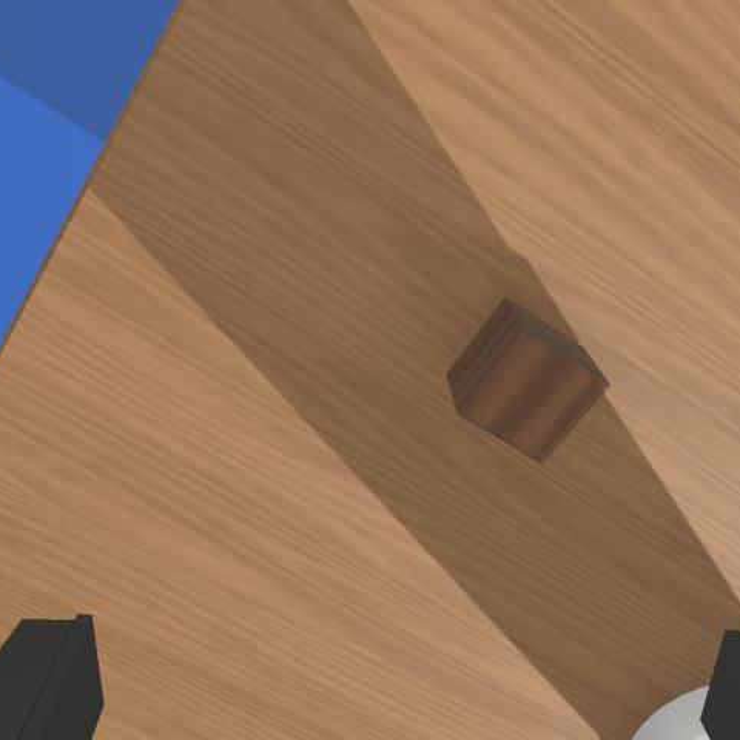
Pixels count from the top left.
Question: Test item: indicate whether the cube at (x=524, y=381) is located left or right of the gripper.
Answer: right

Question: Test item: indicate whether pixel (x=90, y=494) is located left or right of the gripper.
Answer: left

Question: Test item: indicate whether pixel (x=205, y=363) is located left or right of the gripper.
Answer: left

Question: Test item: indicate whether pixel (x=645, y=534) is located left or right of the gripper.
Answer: right

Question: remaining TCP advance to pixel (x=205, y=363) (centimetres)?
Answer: ~14.8 centimetres

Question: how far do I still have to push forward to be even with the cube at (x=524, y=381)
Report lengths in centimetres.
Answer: ~11.6 centimetres

